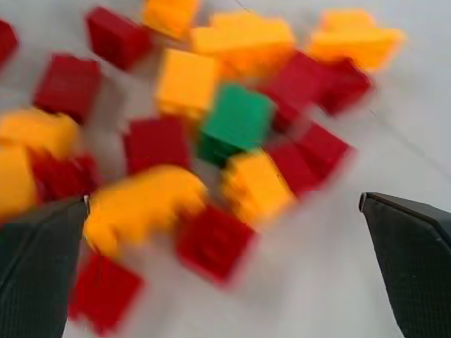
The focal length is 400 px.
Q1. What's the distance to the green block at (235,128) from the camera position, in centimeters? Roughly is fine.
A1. Roughly 20 cm from the viewpoint.

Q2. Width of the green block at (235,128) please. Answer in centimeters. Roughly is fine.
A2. I'd estimate 3 cm.

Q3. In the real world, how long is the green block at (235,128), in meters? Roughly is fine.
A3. 0.04 m, roughly.

